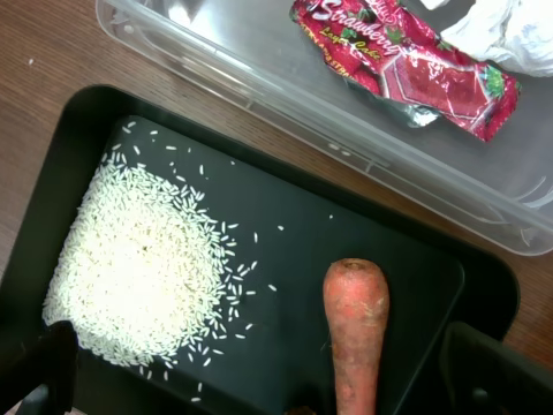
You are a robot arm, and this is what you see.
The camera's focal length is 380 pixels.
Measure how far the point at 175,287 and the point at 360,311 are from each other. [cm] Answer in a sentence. My estimate is 12 centimeters.
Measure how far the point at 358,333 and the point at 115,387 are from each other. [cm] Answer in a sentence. My estimate is 17 centimeters.
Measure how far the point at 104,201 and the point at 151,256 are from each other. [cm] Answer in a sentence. My estimate is 5 centimeters.
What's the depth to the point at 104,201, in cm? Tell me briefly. Somewhere near 25 centimeters.
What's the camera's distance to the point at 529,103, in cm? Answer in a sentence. The camera is 23 centimeters from the point at 529,103.
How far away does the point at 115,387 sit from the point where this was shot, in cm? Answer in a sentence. It's about 25 centimeters away.
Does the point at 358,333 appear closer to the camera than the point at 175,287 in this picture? Yes.
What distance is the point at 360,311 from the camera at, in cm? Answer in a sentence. The point at 360,311 sits about 21 centimeters away.
